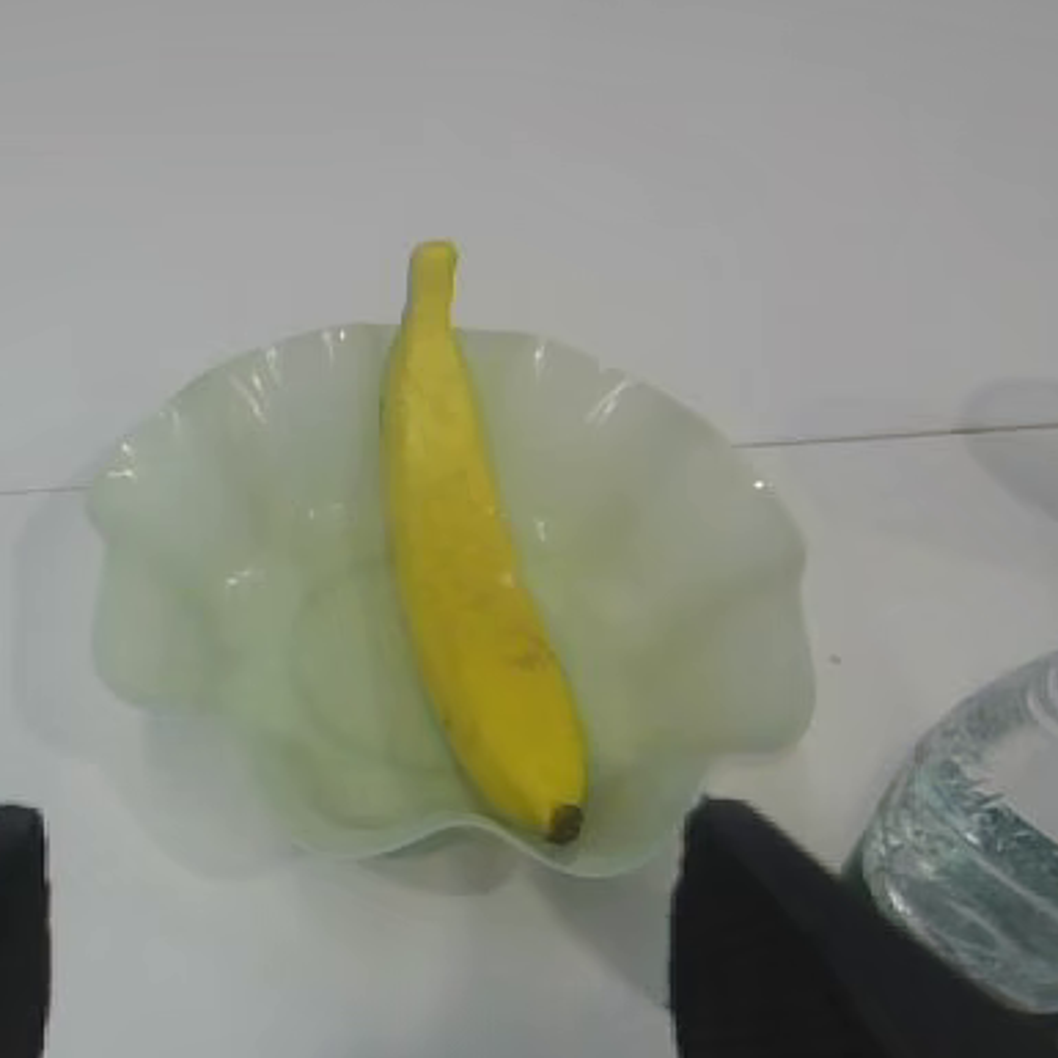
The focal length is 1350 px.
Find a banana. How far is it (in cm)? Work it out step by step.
Location: (468, 575)
Opposite edges: (393, 571), (515, 538)
Span in pixels = √((515 − 393)² + (571 − 538)²) = 126 px
True span ≈ 4.1 cm
Distance = focal length × true span / span in pixels = 1350 × 4.1 / 126 = 43.9 cm
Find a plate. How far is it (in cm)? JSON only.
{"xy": [693, 616], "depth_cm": 42.7}
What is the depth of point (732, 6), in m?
0.798
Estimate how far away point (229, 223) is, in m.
0.614
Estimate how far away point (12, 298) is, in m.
0.565
